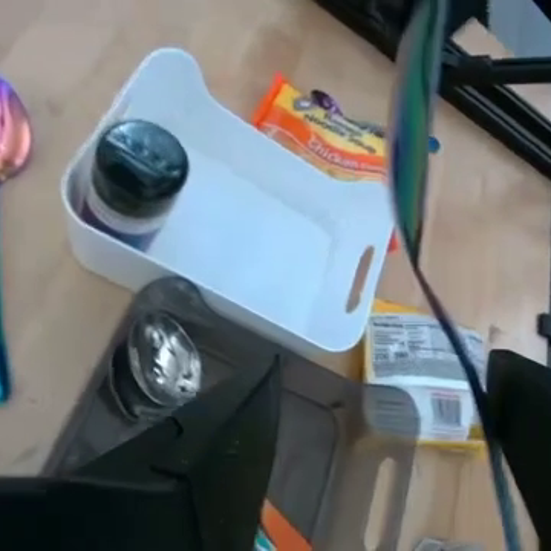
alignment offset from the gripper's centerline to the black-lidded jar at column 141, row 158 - left: 0.10 m; up: 0.03 m
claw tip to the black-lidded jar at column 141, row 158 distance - 0.18 m
